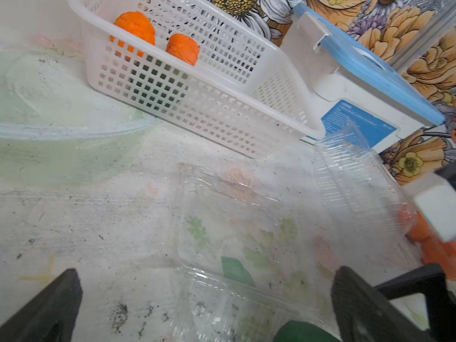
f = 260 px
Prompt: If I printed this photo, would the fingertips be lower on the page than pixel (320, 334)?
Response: No.

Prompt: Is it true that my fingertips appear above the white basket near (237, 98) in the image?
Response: No.

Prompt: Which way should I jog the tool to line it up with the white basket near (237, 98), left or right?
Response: Right.

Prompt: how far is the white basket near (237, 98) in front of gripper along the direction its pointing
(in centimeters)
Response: 22.4 cm.

